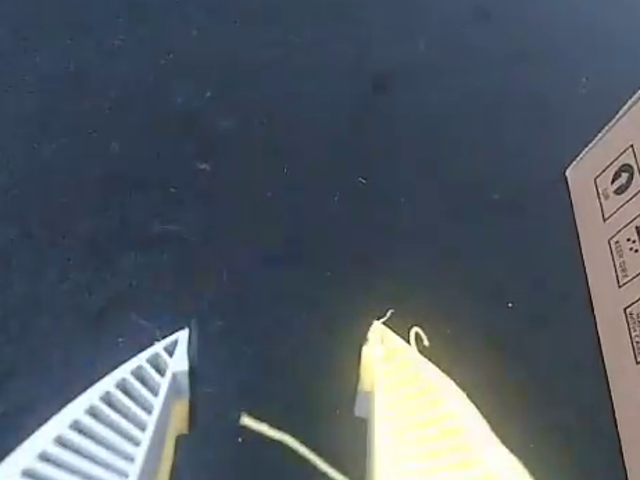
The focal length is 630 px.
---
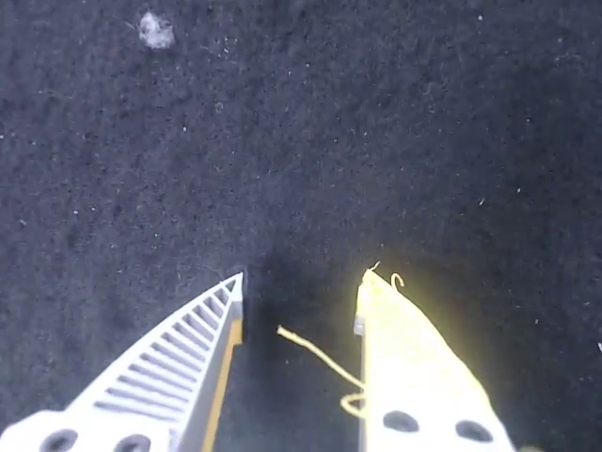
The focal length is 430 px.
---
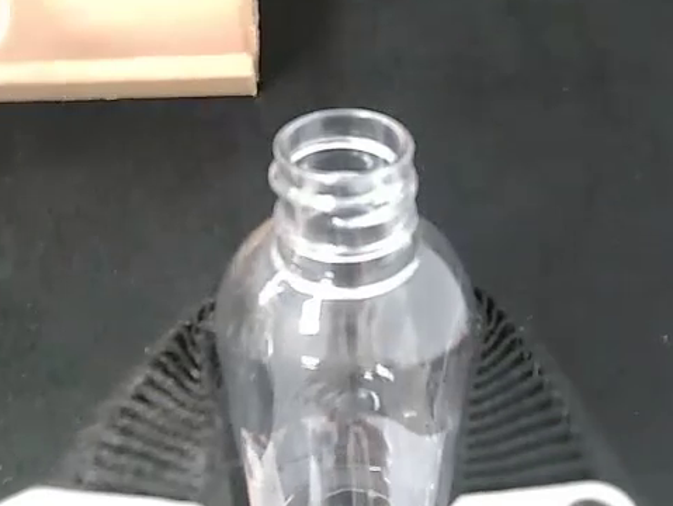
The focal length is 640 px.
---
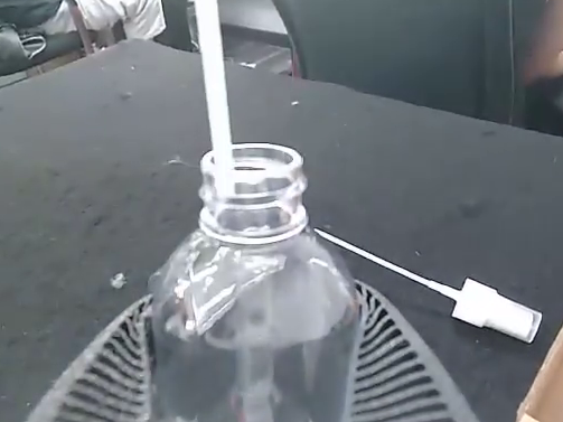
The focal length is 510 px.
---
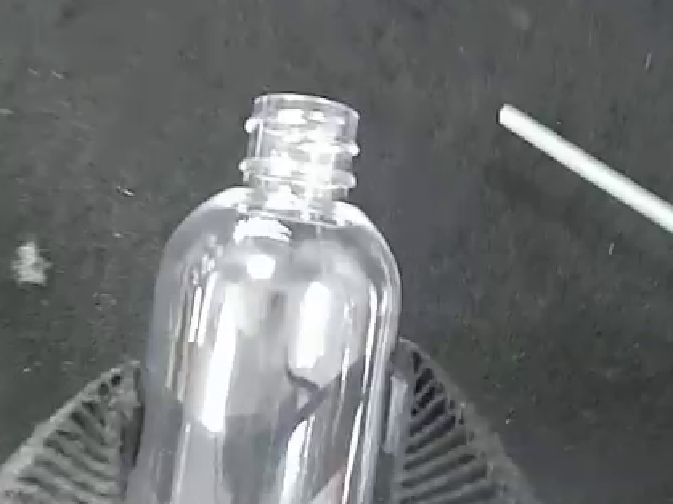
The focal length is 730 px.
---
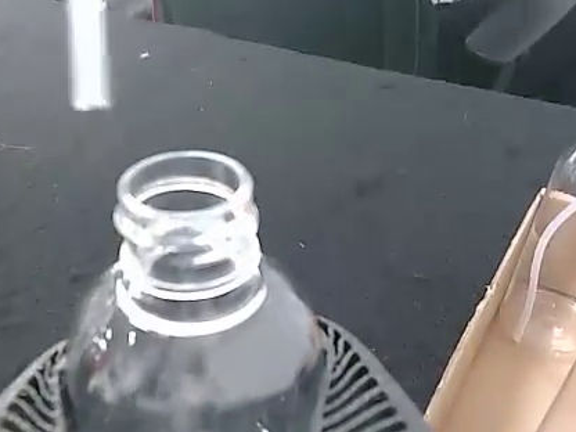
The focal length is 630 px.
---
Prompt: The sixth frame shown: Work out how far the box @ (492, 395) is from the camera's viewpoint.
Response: The box @ (492, 395) has a depth from the camera of 26.0 centimetres.

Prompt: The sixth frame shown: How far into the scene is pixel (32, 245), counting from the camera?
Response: Pixel (32, 245) appears at a camera distance of 31.4 centimetres.

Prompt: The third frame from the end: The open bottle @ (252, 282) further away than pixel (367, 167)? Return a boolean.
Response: False

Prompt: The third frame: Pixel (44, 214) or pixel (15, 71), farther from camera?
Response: Given pixel (44, 214) and pixel (15, 71), the farther one from the lens is pixel (44, 214).

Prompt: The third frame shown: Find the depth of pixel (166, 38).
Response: Judging by eye, pixel (166, 38) is 23.1 centimetres from the camera.

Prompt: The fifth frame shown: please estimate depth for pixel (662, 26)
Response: The distance from the camera to pixel (662, 26) is 18.5 centimetres.

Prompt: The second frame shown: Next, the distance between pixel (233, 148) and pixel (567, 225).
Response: In the real scene, pixel (233, 148) and pixel (567, 225) are separated by 11.4 centimetres, point to point.

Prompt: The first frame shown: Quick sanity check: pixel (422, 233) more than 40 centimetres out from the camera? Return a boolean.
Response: False

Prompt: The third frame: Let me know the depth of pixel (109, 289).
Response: In camera coordinates, pixel (109, 289) has a depth of 24.5 centimetres.

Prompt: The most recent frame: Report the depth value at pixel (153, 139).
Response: The camera is separated from pixel (153, 139) by 39.0 centimetres.

